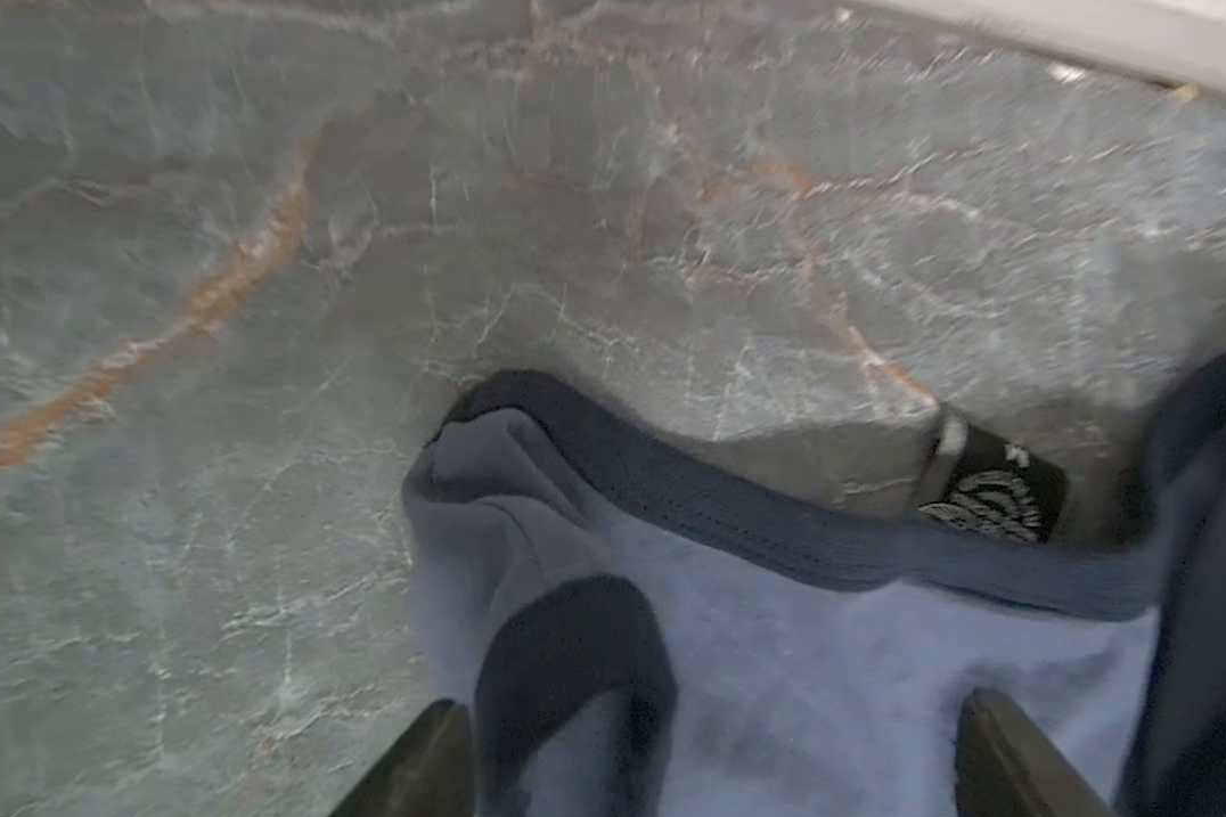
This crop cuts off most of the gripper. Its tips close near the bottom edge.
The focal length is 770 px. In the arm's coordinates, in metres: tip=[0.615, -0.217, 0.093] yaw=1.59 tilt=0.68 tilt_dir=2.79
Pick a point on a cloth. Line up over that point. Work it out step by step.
Cloth: pixel (709, 652)
Spot straight below the gripper: (616, 642)
Offset right in the picture ≈ 0.019 m
Offset up in the picture ≈ -0.001 m
Picture right, in the arm's axes = (cos(yaw), sin(yaw)) = (cos(1.59), sin(1.59)) = (-0.019, 1.000)
Picture up, in the arm's axes = (-sin(yaw), cos(yaw)) = (-1.000, -0.019)
Move = offset right · picture right + offset up · picture up = 0.019 · (-0.019, 1.000) + (-0.001) · (-1.000, -0.019) = (0.001, 0.019) m
New position = tip + move = (0.615, -0.217) + (0.001, 0.019) = (0.616, -0.198) m
Length of the move = √(0.001² + 0.019²) = 0.019 m
Lined up before the move (within 0.02 m)? 0.019 < 0.02, so yes
